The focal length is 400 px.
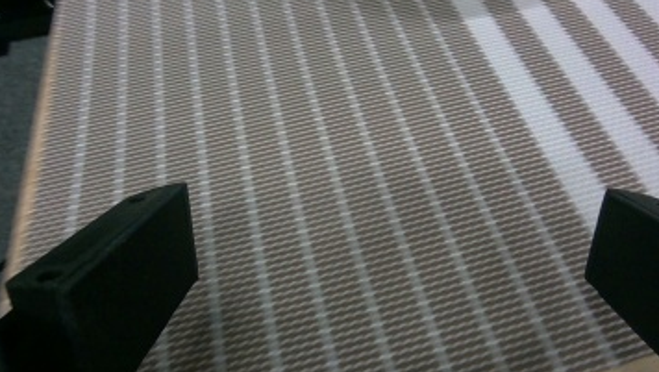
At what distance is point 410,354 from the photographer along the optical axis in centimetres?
9.4

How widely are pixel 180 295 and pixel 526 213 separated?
0.296 feet

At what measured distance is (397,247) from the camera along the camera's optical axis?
107 millimetres

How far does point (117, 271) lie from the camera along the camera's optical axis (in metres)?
0.065

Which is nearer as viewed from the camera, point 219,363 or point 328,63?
point 219,363

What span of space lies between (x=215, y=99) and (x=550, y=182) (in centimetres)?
10.9

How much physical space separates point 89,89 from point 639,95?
0.613ft

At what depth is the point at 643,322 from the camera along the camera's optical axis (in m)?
0.071

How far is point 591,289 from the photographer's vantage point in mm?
98

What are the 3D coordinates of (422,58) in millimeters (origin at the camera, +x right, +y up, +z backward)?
(33, 45, -140)

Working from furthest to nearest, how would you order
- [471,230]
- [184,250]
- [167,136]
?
[167,136] → [471,230] → [184,250]

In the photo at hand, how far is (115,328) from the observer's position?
64 mm

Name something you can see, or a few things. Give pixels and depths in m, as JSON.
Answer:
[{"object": "placemat", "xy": [350, 167], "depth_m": 0.120}]

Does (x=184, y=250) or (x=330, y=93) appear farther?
(x=330, y=93)

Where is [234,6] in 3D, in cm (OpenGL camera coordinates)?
(-3.8, 7.1, -16.1)

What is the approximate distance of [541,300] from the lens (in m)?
0.097

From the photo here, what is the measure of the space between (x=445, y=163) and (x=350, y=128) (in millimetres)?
31

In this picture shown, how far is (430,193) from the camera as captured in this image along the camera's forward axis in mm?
114
